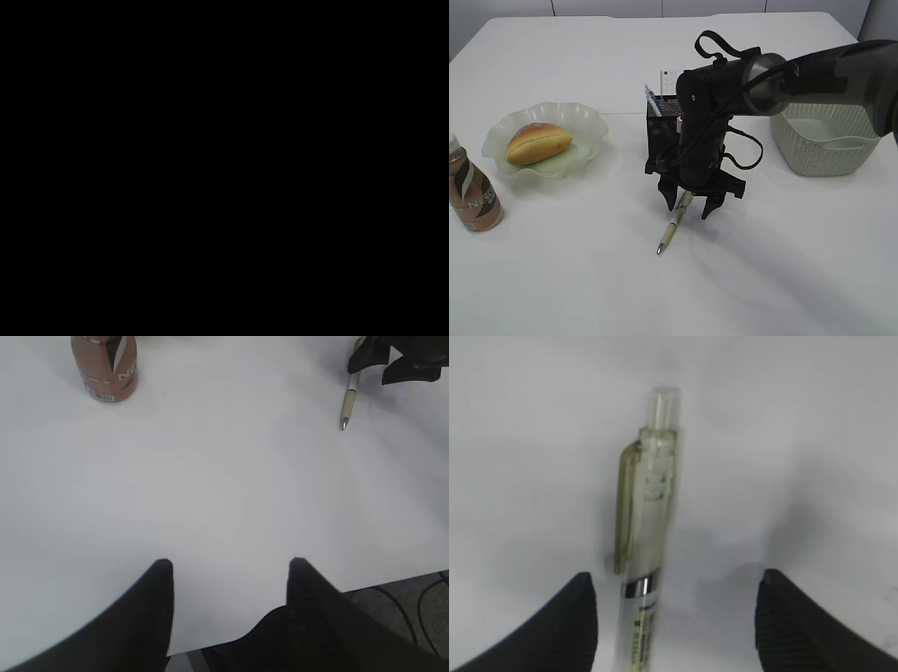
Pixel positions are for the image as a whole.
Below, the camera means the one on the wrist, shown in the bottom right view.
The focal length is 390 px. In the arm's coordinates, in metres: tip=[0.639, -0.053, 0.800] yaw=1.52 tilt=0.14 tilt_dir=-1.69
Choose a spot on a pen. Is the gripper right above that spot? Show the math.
Pen: pixel (644, 563)
Going straight down, the gripper lands at: (676, 567)
Gap right in the image ~ -0.009 m
Gap up in the image ~ 0.006 m
Image right, in the arm's axes = (cos(yaw), sin(yaw)) = (cos(1.52), sin(1.52)) = (0.051, 0.999)
Image up, in the arm's axes = (-sin(yaw), cos(yaw)) = (-0.999, 0.051)
Move = gap right * image right + gap up * image up = -0.009 * (0.051, 0.999) + 0.006 * (-0.999, 0.051) = (-0.006, -0.009) m
New position = tip + move = (0.639, -0.053) + (-0.006, -0.009) = (0.633, -0.062) m
Distance to move = sqrt((-0.006)**2 + (-0.009)**2) = 0.011 m
Lined up (within 0.02 m)? 0.011 < 0.02, so yes
